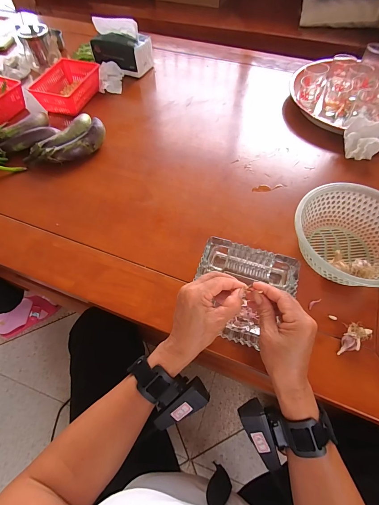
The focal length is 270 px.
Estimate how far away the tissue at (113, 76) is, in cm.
72.5
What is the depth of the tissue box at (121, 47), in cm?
73.5
